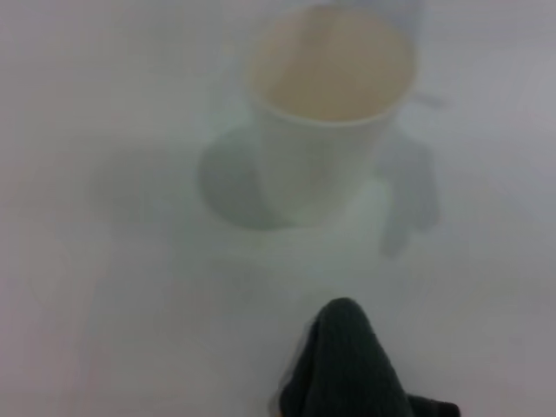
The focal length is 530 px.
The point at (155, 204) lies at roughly 264 mm from the camera.
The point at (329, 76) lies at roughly 240 mm from the camera.
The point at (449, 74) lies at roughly 326 mm from the camera.
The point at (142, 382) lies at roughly 213 mm from the camera.
